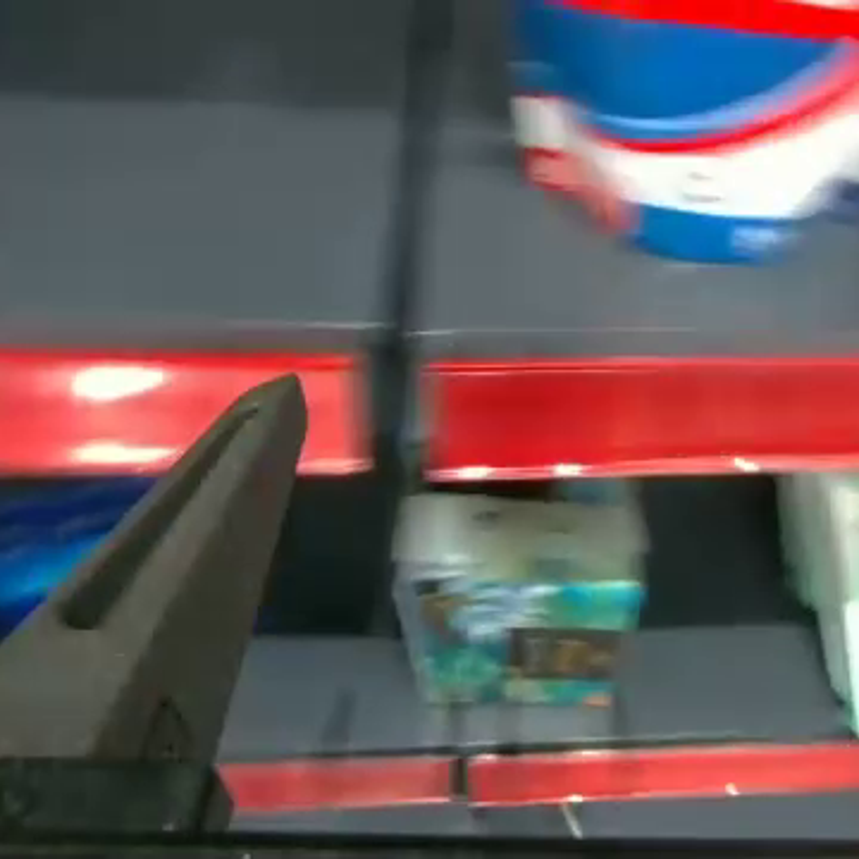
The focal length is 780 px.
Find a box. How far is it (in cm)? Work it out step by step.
Location: (516, 597)
Endpoints: (394, 594), (643, 594)
Size in the image = 643 − 394 = 249 px
Actual size ≈ 13.5 cm
Distance = focal length × actual size ÷ size in the image = 780 × 13.5 ÷ 249 = 42.3 cm
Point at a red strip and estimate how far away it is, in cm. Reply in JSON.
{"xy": [736, 418], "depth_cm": 25.7}
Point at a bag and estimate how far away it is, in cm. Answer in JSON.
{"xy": [736, 120], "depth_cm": 23.4}
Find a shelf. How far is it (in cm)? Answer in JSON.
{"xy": [91, 215], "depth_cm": 26.9}
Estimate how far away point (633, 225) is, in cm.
26.9
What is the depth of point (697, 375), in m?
0.249
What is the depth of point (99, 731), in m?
0.066
